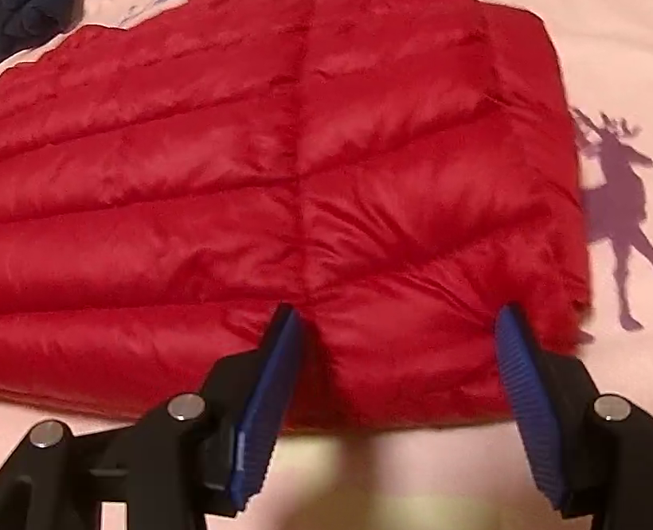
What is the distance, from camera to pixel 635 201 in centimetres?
15.7

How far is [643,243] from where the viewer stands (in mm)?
146

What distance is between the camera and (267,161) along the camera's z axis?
0.476 ft

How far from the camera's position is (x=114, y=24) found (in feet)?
1.87

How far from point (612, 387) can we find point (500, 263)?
5.5 cm

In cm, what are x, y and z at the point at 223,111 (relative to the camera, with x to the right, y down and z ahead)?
(-3.6, -5.1, 16.0)

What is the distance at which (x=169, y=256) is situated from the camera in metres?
0.14

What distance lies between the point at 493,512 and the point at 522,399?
49 mm

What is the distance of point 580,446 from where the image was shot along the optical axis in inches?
2.70

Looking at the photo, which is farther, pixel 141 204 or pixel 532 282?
pixel 141 204

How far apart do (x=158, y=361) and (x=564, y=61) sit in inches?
9.23

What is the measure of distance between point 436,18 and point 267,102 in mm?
71

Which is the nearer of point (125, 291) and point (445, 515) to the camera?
point (445, 515)

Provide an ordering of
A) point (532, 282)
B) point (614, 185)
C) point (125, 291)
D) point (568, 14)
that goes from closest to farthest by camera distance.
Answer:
point (532, 282) → point (125, 291) → point (614, 185) → point (568, 14)

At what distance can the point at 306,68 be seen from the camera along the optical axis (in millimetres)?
161

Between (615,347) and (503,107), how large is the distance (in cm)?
8.3

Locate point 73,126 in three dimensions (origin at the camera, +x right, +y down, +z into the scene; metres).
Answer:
(-0.109, -0.053, 0.182)

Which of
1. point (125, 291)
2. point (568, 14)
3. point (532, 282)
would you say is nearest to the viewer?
point (532, 282)

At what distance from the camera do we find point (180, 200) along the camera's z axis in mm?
147

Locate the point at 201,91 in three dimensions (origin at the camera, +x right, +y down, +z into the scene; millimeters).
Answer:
(-47, -61, 168)

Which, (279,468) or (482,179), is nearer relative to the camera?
(482,179)

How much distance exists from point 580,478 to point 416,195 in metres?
0.09

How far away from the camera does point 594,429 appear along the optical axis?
6.9 cm
